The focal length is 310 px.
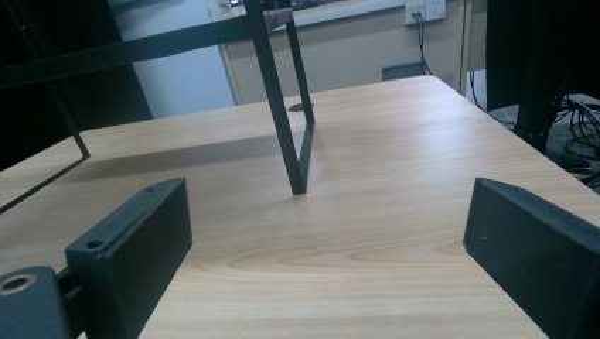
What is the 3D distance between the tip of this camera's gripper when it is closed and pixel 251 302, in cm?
9.3

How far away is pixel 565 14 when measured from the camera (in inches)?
41.16

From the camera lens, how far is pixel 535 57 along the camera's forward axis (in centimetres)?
112.9

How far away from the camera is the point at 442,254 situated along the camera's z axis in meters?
0.170

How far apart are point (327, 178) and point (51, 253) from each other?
9.26 inches

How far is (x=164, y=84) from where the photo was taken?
67.07 inches

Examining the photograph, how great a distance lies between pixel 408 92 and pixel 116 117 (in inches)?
63.26

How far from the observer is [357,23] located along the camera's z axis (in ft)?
4.839

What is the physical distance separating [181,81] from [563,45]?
1700mm

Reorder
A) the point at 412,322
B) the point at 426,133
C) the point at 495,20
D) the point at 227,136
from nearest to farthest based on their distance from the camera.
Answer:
1. the point at 412,322
2. the point at 426,133
3. the point at 227,136
4. the point at 495,20

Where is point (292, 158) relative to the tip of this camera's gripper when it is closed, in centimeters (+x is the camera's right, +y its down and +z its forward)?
(-1.5, -1.4, 12.7)

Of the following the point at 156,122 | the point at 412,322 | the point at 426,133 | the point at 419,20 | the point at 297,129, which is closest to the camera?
the point at 412,322

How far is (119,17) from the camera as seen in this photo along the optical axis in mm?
1561

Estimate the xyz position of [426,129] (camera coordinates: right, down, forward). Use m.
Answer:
(0.135, -0.042, 0.326)

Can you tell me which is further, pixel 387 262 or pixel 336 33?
pixel 336 33

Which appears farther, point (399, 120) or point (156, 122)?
point (156, 122)

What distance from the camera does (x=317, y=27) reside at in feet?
4.923

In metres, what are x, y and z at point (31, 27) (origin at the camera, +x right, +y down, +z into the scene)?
(-1.147, -0.608, 1.311)

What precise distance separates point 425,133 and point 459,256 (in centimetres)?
17.8

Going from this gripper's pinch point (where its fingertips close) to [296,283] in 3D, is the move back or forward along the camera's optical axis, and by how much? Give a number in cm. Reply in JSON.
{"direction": "forward", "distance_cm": 6.0}

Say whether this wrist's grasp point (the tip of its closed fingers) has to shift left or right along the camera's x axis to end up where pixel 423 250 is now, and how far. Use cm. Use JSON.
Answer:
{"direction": "right", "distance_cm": 6.2}

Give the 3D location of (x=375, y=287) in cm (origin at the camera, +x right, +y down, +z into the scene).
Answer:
(4.0, 6.2, 16.0)

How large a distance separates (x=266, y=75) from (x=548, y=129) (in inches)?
57.41

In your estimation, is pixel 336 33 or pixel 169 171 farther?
pixel 336 33

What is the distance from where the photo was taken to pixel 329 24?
1491mm

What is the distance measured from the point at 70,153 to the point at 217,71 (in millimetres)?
1241

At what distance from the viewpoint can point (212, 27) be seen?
200 millimetres
